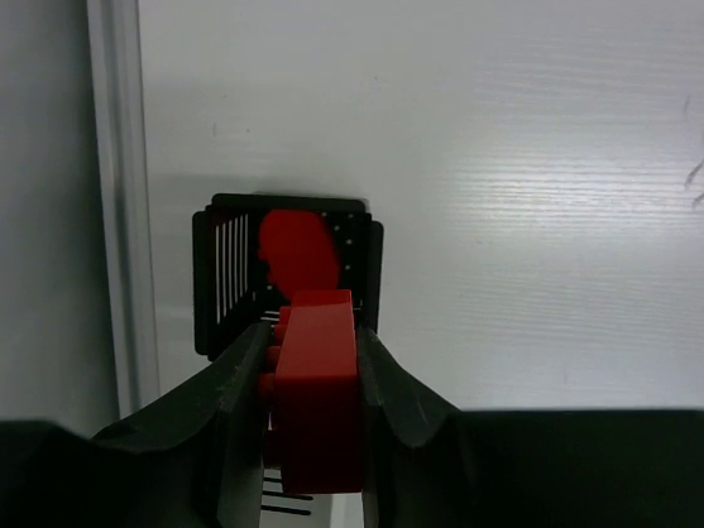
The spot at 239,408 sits 9 cm from the camera.
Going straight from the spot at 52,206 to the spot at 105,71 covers 10 cm.
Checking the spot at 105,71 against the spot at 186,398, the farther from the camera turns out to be the spot at 105,71.
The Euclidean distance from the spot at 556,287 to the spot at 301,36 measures 23 cm.
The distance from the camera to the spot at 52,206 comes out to 34 cm.
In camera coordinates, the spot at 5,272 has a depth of 30 cm.
